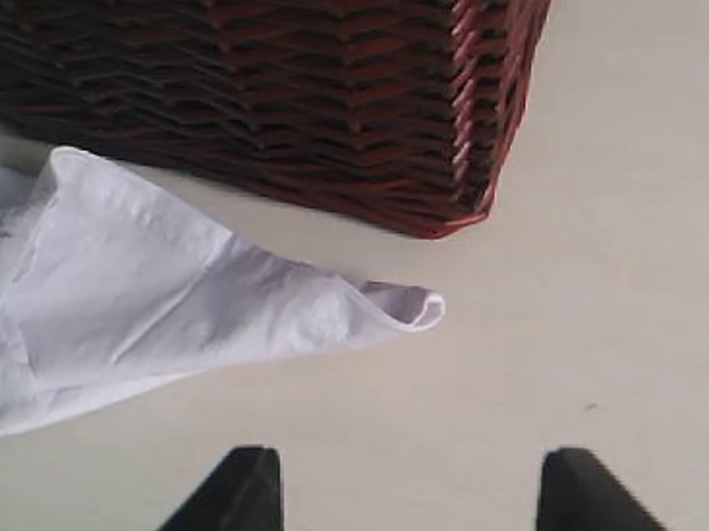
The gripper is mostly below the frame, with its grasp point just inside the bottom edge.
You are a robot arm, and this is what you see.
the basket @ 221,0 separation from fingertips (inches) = 9.1
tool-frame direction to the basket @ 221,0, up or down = up
